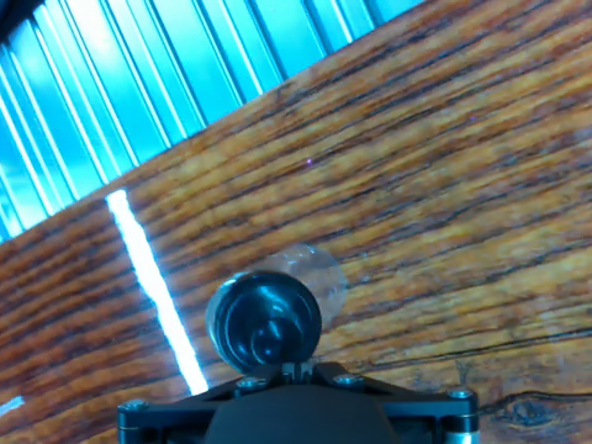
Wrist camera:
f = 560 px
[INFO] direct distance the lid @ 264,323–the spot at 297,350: 3cm
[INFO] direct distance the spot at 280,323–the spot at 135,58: 29cm
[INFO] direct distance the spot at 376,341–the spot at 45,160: 35cm
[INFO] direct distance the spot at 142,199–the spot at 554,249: 33cm
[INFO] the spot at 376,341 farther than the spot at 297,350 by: 15cm
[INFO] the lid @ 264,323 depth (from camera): 30cm
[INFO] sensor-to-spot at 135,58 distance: 47cm
